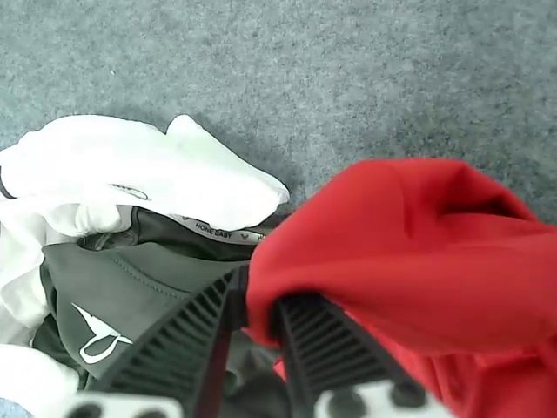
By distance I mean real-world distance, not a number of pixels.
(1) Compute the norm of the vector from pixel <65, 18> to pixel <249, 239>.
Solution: approximately 26 cm
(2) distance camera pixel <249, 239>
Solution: approximately 24 cm
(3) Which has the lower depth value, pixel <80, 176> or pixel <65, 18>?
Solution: pixel <80, 176>
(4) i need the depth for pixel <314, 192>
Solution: approximately 26 cm
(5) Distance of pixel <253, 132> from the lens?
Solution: approximately 27 cm
